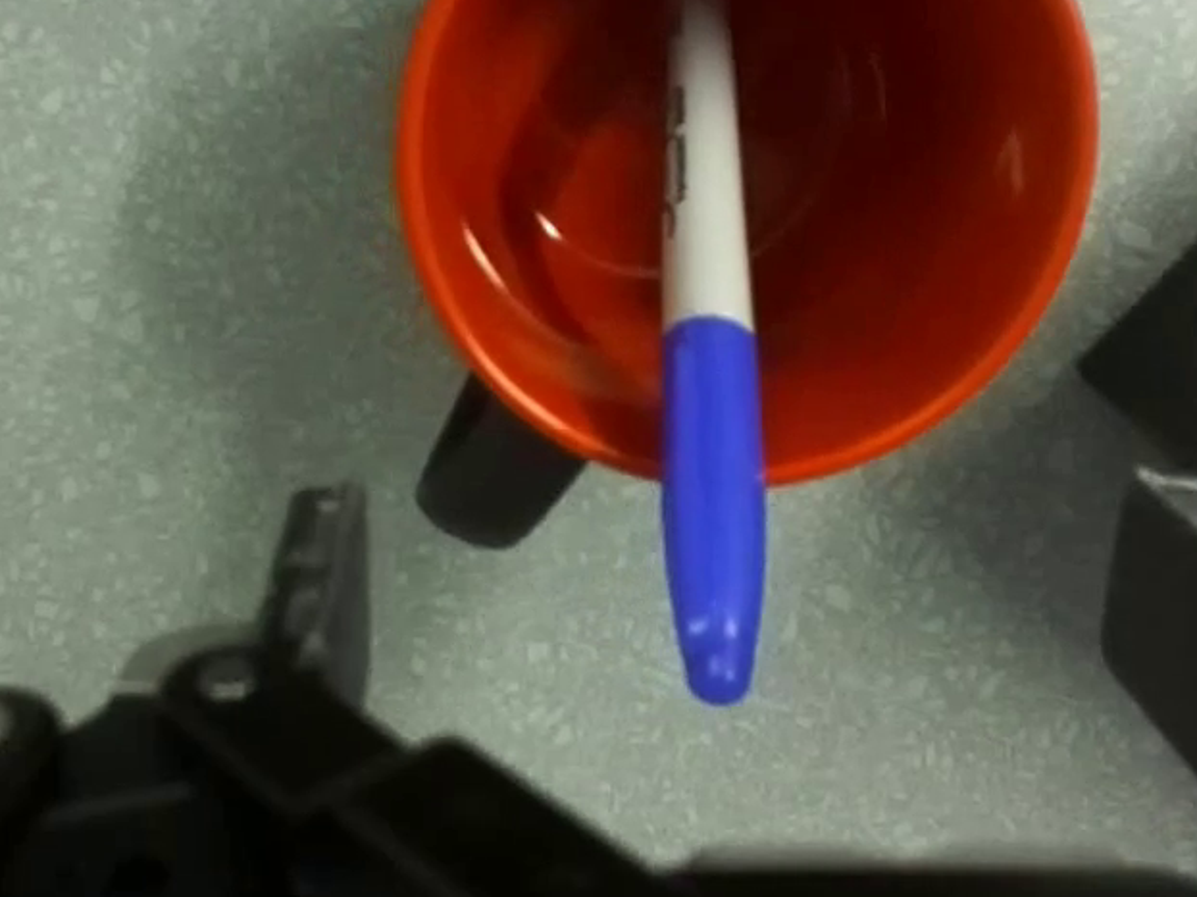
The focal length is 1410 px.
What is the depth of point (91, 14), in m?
0.264
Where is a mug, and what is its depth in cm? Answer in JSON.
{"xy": [903, 12], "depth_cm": 21.1}
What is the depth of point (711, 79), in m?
0.211
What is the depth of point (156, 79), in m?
0.267
